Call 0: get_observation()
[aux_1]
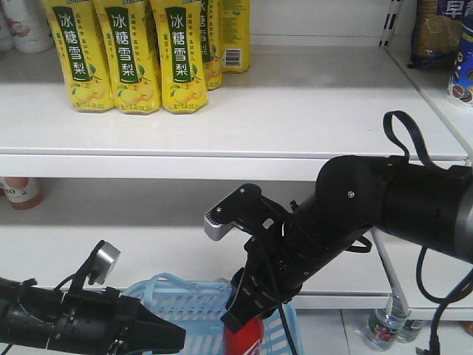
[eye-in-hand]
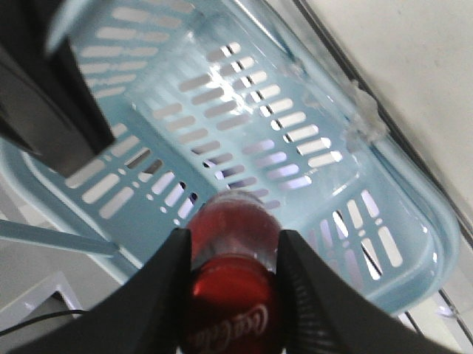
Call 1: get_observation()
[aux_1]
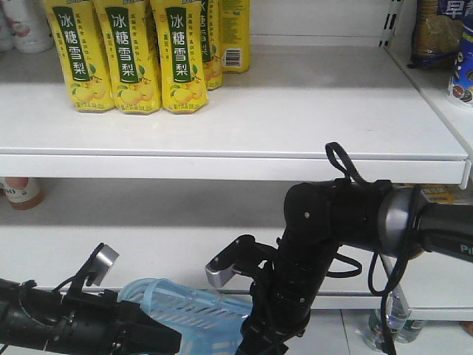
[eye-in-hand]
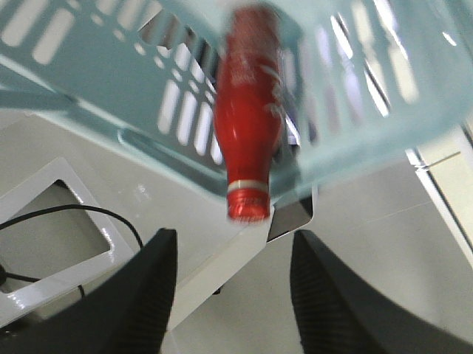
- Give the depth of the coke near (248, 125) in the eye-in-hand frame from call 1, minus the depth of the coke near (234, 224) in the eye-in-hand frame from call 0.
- 5.0 inches.
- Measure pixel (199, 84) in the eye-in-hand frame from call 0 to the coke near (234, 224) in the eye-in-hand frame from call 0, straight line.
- 10.3 inches.
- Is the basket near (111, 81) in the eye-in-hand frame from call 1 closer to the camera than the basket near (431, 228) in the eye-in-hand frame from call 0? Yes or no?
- No.
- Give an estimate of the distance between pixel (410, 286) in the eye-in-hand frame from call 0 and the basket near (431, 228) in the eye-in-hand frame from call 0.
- 1.9 inches.
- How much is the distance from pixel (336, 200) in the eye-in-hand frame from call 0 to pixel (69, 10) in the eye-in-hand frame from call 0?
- 11.1 inches.
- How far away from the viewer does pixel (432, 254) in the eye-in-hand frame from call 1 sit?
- 40.8 inches.
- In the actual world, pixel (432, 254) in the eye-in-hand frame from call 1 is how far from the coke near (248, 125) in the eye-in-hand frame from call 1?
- 39.2 inches.
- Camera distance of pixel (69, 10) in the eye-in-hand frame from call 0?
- 5.3 inches.
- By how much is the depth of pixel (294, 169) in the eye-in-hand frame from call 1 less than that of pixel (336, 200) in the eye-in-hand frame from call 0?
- 3.5 inches.
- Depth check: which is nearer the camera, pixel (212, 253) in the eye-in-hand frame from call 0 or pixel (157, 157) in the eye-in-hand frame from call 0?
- Pixel (212, 253) in the eye-in-hand frame from call 0.
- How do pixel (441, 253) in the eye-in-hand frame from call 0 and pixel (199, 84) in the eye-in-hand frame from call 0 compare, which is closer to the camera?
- Pixel (441, 253) in the eye-in-hand frame from call 0.
